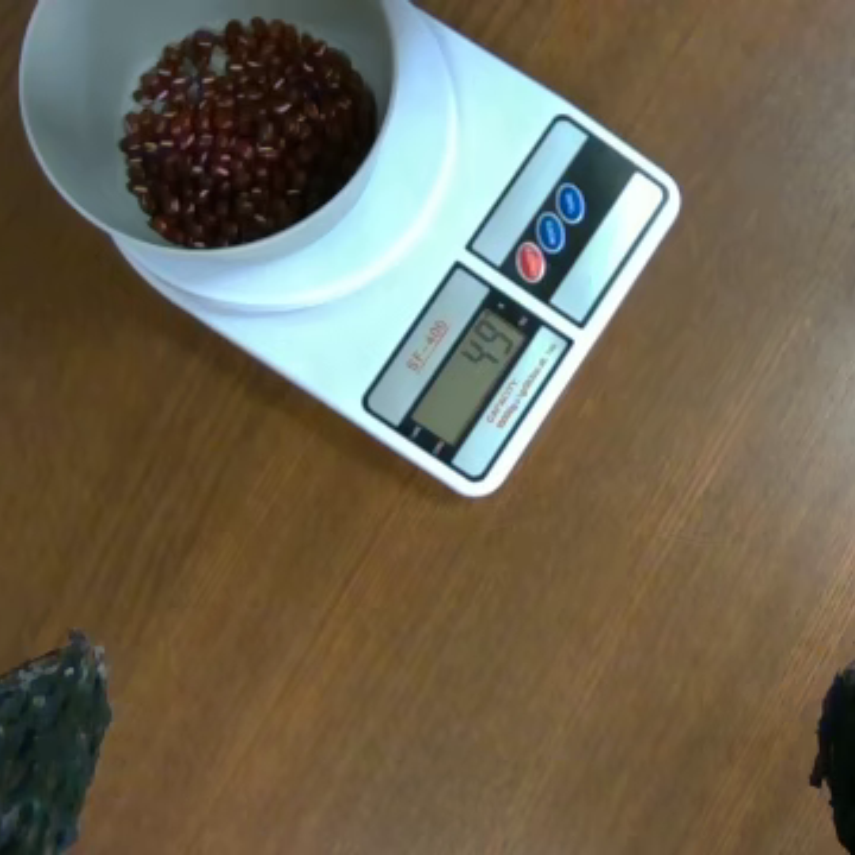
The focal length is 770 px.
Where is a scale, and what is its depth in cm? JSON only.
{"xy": [457, 293], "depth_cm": 30.0}
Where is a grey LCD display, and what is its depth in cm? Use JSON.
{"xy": [478, 366], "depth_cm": 30.0}
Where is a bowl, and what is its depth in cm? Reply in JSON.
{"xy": [98, 39], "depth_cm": 26.5}
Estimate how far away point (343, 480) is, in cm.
31.4
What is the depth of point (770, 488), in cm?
31.3
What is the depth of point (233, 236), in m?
0.273
